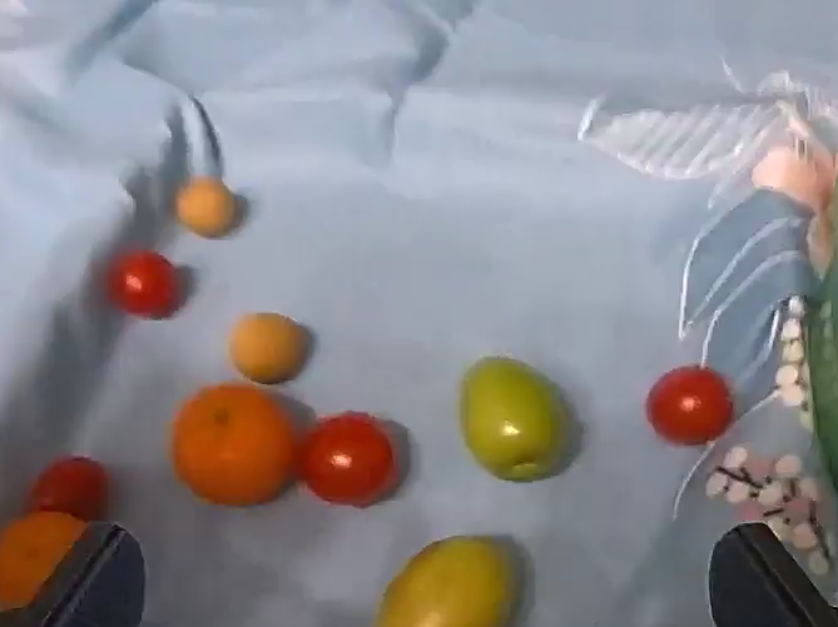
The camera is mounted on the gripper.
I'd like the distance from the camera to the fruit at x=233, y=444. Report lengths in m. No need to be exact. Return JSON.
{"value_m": 0.24}
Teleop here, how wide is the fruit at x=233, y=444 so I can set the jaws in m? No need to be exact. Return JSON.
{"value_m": 0.04}
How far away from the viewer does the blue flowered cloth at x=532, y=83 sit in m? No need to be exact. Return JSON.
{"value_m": 0.36}
